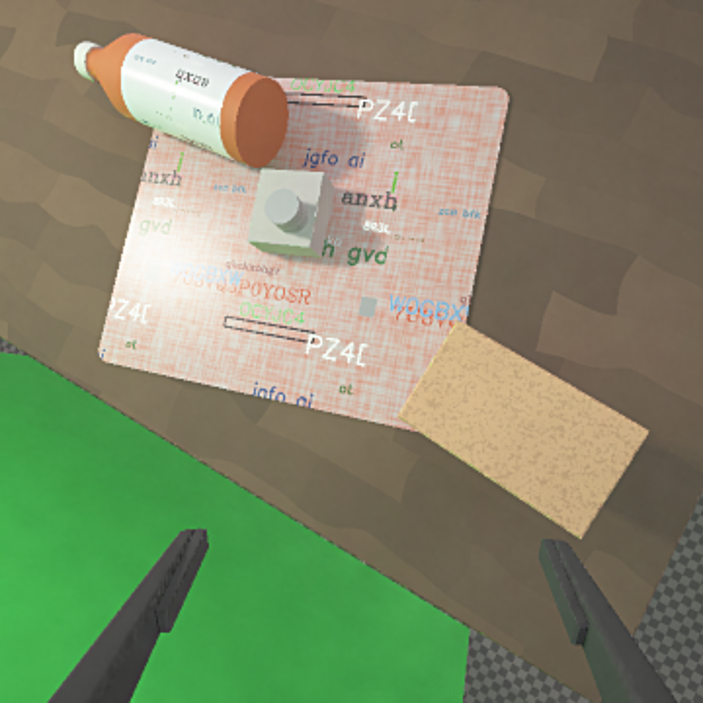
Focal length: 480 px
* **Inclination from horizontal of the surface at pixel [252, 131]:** 90°
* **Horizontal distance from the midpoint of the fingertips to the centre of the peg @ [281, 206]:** 21.8cm
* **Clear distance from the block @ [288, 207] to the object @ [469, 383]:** 15.3cm
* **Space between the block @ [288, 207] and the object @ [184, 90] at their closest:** 1.1cm
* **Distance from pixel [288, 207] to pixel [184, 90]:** 12.4cm
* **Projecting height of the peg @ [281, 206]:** 2.1cm
